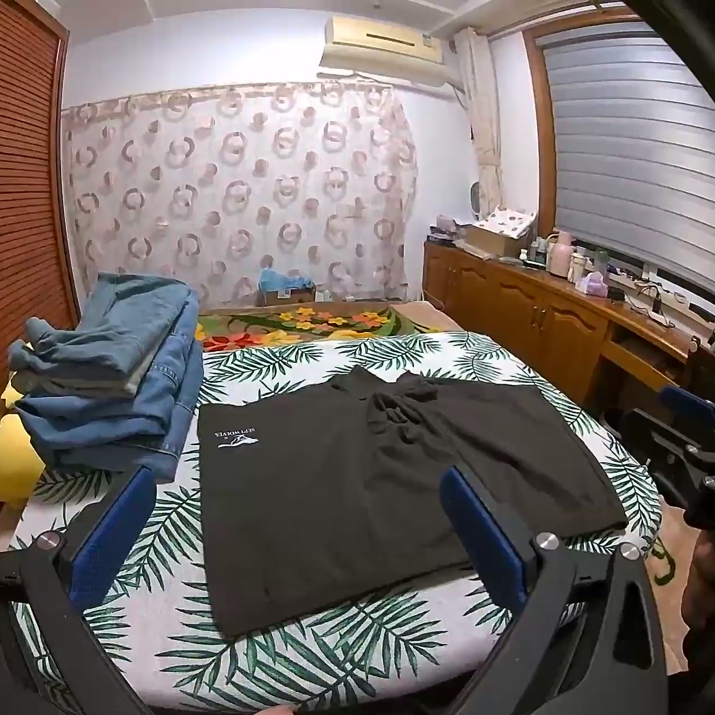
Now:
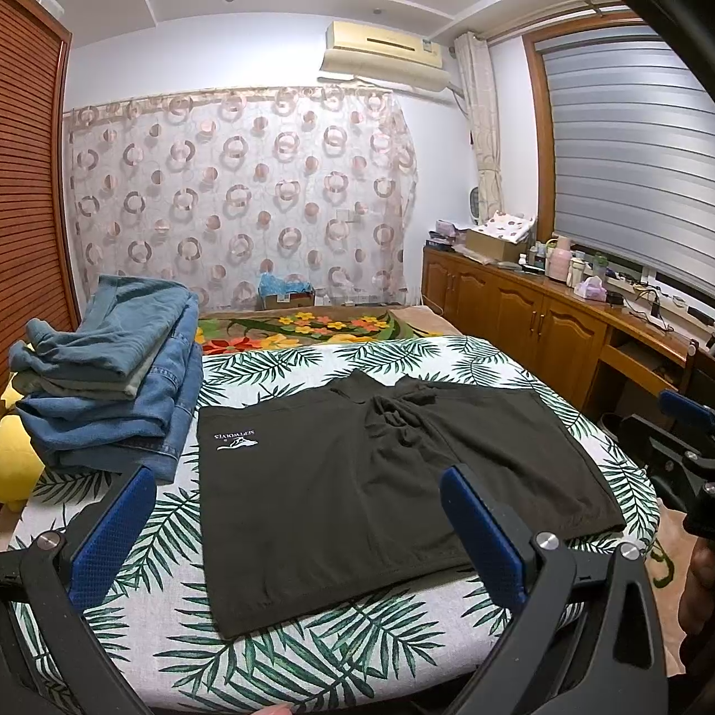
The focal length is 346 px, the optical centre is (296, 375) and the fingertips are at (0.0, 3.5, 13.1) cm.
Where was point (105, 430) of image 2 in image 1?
[105, 429]
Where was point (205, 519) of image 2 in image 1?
[206, 518]
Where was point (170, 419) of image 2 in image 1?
[170, 417]
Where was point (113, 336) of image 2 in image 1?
[112, 334]
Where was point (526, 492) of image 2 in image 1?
[528, 488]
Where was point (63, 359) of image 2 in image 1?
[62, 358]
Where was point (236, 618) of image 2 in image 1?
[237, 618]
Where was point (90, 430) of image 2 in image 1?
[90, 429]
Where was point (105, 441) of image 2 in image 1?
[105, 440]
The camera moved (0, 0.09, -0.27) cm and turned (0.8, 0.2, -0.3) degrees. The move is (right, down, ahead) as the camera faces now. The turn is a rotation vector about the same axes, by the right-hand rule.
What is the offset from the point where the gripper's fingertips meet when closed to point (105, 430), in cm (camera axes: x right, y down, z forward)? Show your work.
In image 1: (105, 429)
Lens distortion: too large to triangulate
Depth ≈ 25.8 cm
Right of the camera ≈ -16.2 cm
Down from the camera ≈ 4.7 cm
Offset = (right, down, depth) - fingertips = (-16.2, 4.7, 25.8) - (0.0, 3.5, 13.1) = (-16.2, 1.2, 12.7) cm
Would closing now pinch that exact spot? no
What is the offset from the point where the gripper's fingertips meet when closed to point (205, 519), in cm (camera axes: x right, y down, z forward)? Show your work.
In image 1: (206, 518)
Lens distortion: too large to triangulate
Depth ≈ 24.2 cm
Right of the camera ≈ -7.0 cm
Down from the camera ≈ 11.1 cm
Offset = (right, down, depth) - fingertips = (-7.0, 11.1, 24.2) - (0.0, 3.5, 13.1) = (-7.0, 7.6, 11.1) cm
Would closing now pinch that exact spot? no
